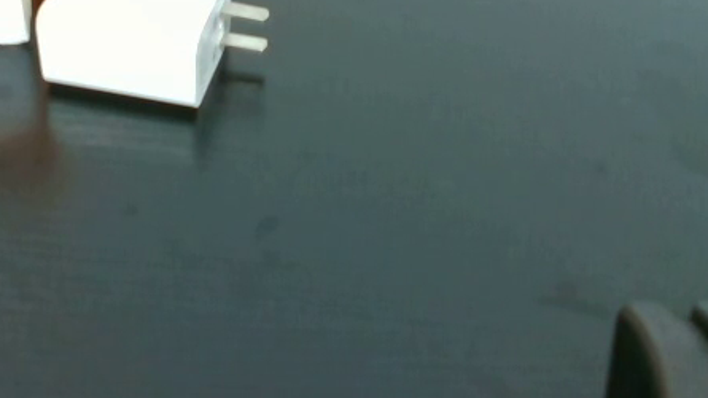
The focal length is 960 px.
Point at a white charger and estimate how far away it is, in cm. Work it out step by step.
Location: (126, 26)
Opposite edges: (38, 11), (264, 49)
Span in the image = sqrt((264 - 38)**2 + (49 - 11)**2) = 229 px
Physical span ~ 9.4 cm
Distance = focal length * physical span / span in the image = 960 * 9.4 / 229 = 39.4 cm
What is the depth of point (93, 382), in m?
0.289
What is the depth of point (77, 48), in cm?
37.8
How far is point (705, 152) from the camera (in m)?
0.393
